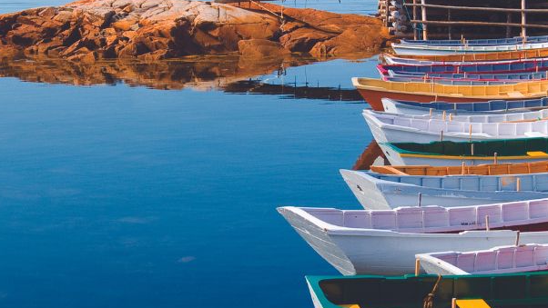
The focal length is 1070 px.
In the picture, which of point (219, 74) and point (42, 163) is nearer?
point (42, 163)

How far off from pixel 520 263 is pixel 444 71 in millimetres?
13073

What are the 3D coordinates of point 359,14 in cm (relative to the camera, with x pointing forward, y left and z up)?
(5232, -418, 688)

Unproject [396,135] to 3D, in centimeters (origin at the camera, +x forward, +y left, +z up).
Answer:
(1790, -206, 31)

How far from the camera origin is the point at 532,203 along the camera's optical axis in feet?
44.2

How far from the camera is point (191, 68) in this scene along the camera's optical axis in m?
35.5

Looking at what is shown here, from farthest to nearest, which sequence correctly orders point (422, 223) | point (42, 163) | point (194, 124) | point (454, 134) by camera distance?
point (194, 124), point (42, 163), point (454, 134), point (422, 223)

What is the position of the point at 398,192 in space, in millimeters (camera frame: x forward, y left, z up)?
(14182, -1652, -507)

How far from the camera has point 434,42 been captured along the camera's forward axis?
29.5 m

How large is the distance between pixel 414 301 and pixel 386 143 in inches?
246

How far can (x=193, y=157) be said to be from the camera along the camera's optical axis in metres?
21.5

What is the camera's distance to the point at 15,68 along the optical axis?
116 feet

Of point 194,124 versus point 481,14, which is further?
point 481,14

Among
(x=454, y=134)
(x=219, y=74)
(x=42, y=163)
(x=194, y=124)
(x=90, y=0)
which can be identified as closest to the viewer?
(x=454, y=134)

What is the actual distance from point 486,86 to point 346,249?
414 inches

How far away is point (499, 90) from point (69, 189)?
353 inches

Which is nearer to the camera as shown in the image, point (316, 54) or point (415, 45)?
point (415, 45)

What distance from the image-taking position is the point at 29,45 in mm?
39200

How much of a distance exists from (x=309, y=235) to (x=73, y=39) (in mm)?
28324

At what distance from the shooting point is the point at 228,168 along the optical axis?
20.4 metres

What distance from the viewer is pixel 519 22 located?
36051 millimetres

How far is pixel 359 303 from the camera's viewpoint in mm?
11223

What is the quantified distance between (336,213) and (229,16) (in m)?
28.9
